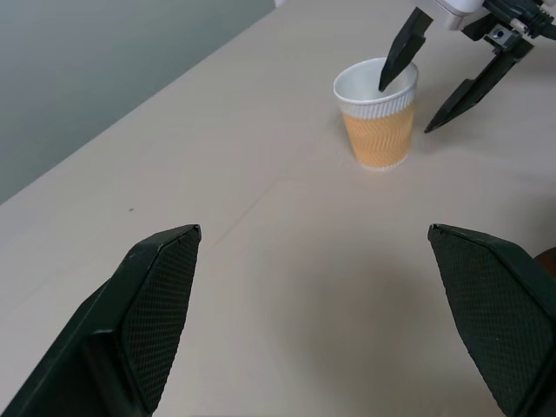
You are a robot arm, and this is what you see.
Estimate the camera's range to the surface at <450, 102>. [centimeters] A rough figure will do. 28 cm
Does the surface at <513, 270> sit beyond the 5.4 cm mark from the camera? Yes or no? Yes
What distance is the cup at <378, 122> from the camera at in centimeters? A rough figure will do. 30 cm
Next, the distance between the cup at <378, 122> and the surface at <86, 247>. [centimeters] A rough figure will do. 35 cm
